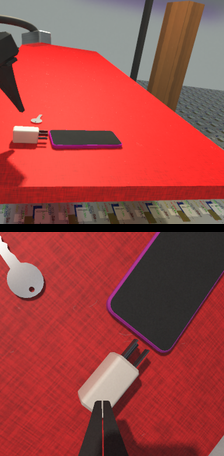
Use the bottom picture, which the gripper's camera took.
Distance from the jaw tips to the plug near (110, 378) along the approach axis?
Options: 12.5 centimetres | 3.2 centimetres | 24.8 centimetres | 6.3 centimetres
Answer:
3.2 centimetres
What is the lateral distance, with direction, from the gripper tips to the key near (19, 270)?
Options: left: 5.8 centimetres | right: 5.8 centimetres
Answer:
left: 5.8 centimetres
From the jaws, how far left or right is the plug near (110, 378)?
Answer:
right: 0.7 centimetres
What forward distance along the gripper's axis separates the fingertips from the phone near (171, 283)?
Options: 6.3 centimetres | 9.2 centimetres
Answer:
9.2 centimetres
can u tell if the phone near (171, 283) is left or right of gripper
Options: left | right
Answer:
right
What is the forward (approach-axis) distance from the jaw tips to the key near (19, 270)?
Options: 7.5 centimetres | 14.4 centimetres | 27.6 centimetres
Answer:
7.5 centimetres
